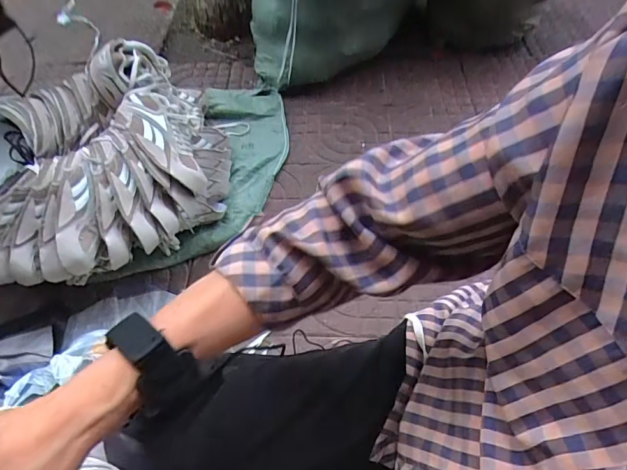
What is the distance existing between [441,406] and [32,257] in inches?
27.95

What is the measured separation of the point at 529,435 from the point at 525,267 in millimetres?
104

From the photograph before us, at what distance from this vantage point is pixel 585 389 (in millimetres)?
224

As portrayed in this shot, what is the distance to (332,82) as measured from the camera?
4.346 feet

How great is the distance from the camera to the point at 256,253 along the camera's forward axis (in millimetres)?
271

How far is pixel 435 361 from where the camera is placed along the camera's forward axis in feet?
1.217

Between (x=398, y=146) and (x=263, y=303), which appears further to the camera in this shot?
(x=398, y=146)

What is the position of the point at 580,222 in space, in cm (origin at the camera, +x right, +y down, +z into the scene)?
(12.0, -0.6, 20.1)

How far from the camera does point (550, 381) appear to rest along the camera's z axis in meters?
0.238

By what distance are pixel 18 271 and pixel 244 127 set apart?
68.0cm

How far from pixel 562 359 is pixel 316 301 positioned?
144mm

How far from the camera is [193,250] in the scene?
955mm

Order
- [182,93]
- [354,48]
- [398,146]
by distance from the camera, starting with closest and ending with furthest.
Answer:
[398,146] → [182,93] → [354,48]

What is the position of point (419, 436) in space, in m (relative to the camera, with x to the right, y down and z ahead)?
(0.084, 0.160, 0.340)

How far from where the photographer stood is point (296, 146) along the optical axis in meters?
1.163

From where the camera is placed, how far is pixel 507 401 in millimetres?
258

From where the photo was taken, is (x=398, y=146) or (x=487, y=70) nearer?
(x=398, y=146)

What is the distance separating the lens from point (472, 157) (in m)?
0.235

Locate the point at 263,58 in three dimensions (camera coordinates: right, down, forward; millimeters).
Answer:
(-147, -508, 1279)

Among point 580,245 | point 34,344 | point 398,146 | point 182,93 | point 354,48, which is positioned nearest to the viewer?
point 580,245

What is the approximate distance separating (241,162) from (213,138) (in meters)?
0.088

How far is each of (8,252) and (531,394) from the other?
803 mm

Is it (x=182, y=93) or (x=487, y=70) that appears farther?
(x=487, y=70)
